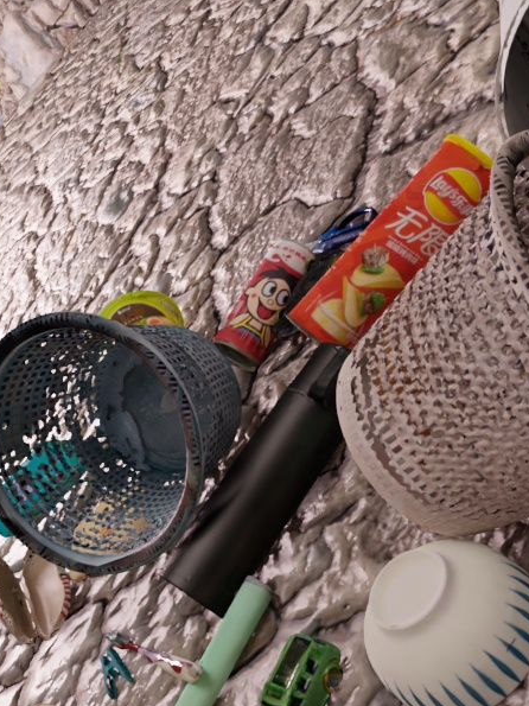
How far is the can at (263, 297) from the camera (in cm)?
110.5
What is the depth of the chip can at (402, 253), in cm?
96.5
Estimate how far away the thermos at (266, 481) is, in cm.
90.3
